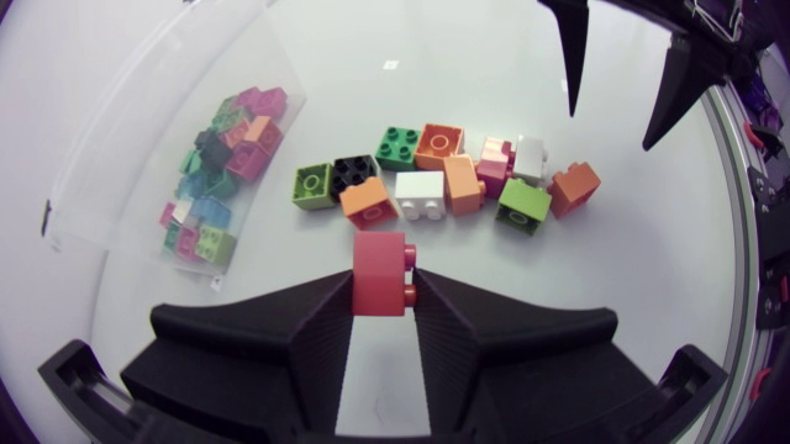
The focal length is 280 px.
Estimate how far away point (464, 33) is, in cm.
28.9
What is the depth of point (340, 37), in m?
0.356
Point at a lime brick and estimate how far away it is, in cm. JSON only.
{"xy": [311, 197], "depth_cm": 21.3}
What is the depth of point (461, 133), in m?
0.200
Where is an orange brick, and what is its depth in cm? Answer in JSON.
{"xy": [464, 186], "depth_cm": 17.2}
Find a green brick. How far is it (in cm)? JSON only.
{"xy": [525, 201], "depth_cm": 15.7}
